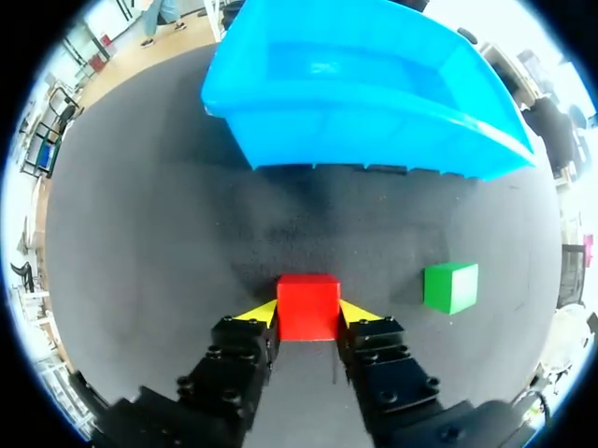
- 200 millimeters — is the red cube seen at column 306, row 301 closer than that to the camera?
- Yes.
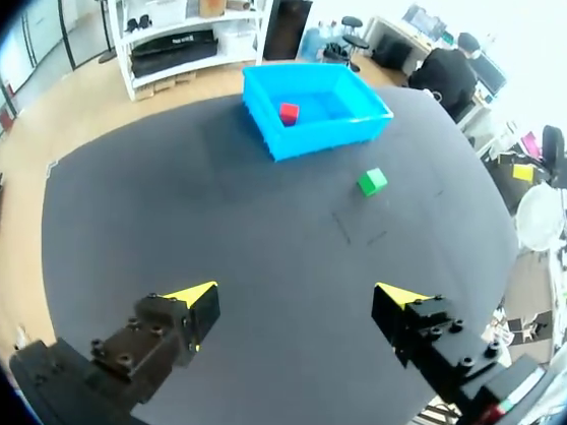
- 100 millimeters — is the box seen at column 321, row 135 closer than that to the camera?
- No.
